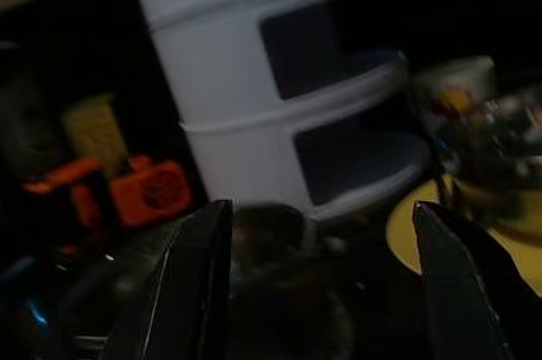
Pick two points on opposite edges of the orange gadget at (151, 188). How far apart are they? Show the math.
Real size ≈ 8.4 cm
Edge pixels: (113, 201), (185, 177)
Apparent size = √((185 − 113)² + (201 − 177)²) = 76 px
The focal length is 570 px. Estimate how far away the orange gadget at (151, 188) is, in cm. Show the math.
Distance = focal length × real size ÷ apparent size = 570 × 8.4 ÷ 76 = 63.0 cm
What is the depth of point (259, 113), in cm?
47.9
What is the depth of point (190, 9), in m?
0.478
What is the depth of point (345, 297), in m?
0.374
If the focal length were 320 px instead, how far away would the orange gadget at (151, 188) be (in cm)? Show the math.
Distance = focal length × real size ÷ apparent size = 320 × 8.4 ÷ 76 = 35.4 cm
